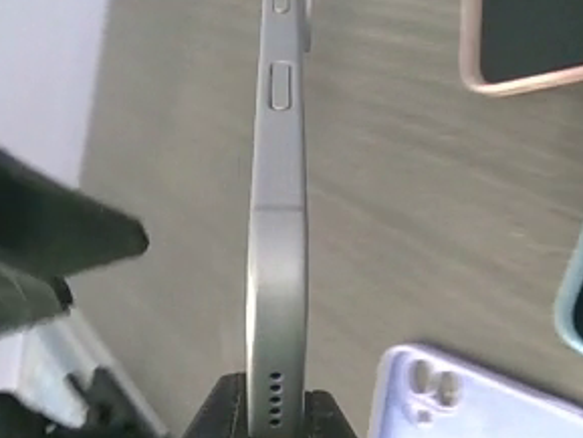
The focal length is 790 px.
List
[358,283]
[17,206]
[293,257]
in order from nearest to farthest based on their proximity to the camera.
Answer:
[293,257], [17,206], [358,283]

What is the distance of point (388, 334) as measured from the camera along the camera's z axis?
15.21 inches

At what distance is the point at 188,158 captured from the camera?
57.3 cm

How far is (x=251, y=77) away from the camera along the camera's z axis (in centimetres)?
51.2

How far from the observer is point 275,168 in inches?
4.39

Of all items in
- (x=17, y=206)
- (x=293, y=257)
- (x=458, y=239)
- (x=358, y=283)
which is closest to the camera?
(x=293, y=257)

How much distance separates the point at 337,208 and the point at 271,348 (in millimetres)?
327

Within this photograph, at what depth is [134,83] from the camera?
663mm

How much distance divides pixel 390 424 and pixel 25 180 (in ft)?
0.662

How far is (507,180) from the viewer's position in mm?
334

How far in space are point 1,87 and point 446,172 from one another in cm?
53.7

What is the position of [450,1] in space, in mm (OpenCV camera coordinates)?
(72, -98, 371)

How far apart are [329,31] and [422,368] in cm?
19.4

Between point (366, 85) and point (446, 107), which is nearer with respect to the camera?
point (446, 107)

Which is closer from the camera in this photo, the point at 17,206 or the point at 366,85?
the point at 17,206

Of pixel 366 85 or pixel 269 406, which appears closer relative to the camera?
pixel 269 406

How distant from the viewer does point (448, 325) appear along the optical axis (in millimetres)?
353

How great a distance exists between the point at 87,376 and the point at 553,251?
0.511m

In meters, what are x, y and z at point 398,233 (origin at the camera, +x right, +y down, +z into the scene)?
(0.052, 0.008, 0.387)

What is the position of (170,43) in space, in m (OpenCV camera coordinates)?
(-0.091, -0.130, 0.610)

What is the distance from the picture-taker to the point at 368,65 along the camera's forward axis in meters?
0.417

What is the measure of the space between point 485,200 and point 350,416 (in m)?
0.138

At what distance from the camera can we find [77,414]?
2.349 ft
